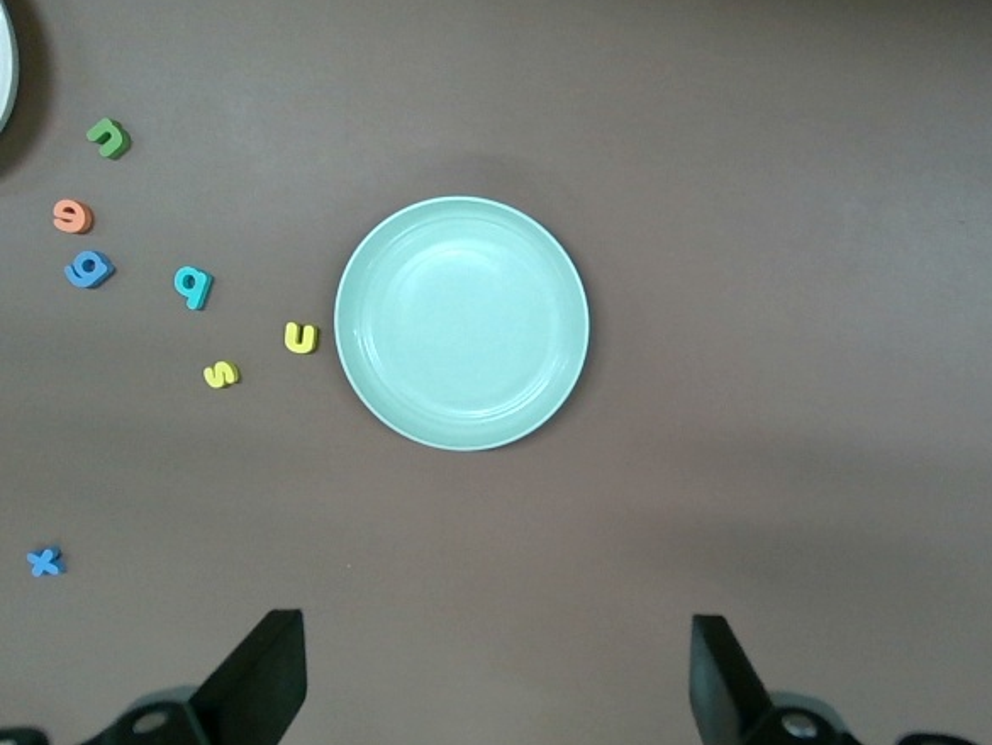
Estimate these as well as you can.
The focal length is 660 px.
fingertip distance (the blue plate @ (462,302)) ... 39.2 cm
